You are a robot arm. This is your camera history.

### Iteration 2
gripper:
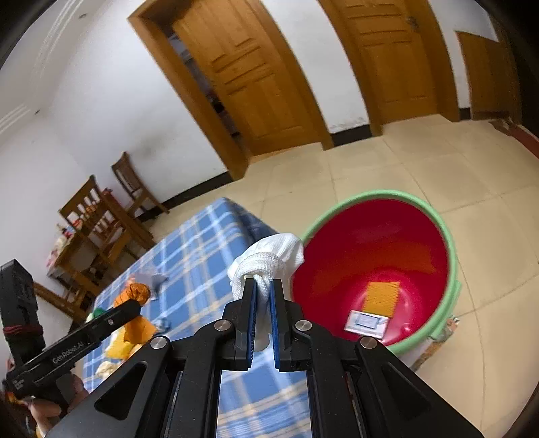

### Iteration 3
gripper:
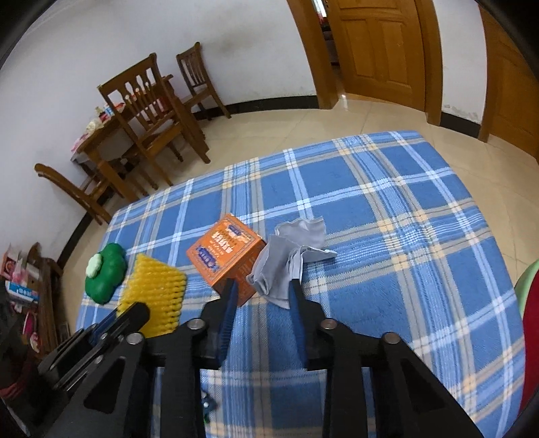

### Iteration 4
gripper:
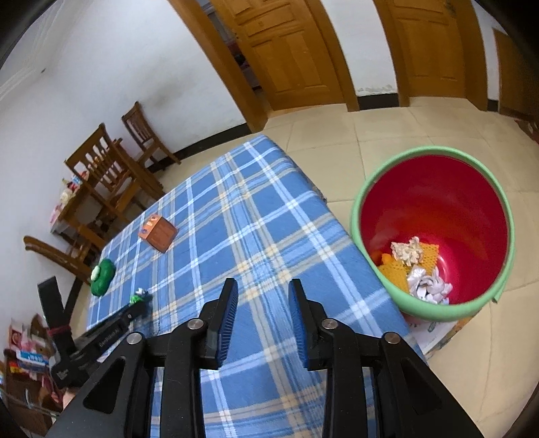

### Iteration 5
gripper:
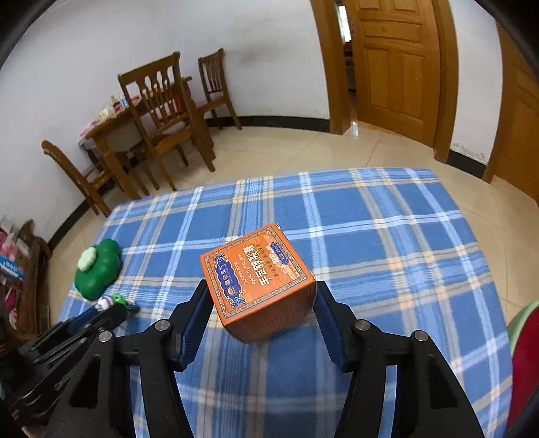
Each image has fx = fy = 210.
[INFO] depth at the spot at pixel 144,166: 139.2 cm.
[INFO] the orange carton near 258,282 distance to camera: 9.7 cm.
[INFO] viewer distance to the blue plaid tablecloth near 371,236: 17.9 cm.
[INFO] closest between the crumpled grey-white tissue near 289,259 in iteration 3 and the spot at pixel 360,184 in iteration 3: The crumpled grey-white tissue near 289,259 in iteration 3.
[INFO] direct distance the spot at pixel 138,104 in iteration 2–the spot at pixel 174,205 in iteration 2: 126.6 cm.
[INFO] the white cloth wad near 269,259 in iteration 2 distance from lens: 13.6 cm.
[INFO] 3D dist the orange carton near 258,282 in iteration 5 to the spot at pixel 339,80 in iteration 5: 169.1 cm.
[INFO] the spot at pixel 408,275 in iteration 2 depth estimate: 37.1 cm.
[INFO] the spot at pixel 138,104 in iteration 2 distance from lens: 142.7 cm.
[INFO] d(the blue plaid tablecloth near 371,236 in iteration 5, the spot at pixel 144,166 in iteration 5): 168.9 cm.
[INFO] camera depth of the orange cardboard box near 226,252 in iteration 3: 13.9 cm.
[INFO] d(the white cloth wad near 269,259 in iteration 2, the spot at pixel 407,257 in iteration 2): 34.3 cm.
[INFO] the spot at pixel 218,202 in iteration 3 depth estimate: 24.7 cm.
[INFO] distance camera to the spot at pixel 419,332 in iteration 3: 10.1 cm.
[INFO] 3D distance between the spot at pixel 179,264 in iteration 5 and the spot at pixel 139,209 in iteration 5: 17.5 cm.
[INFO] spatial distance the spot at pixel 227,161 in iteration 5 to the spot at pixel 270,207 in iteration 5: 145.3 cm.
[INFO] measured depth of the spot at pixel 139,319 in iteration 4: 25.8 cm.
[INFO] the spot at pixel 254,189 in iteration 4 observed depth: 31.3 cm.
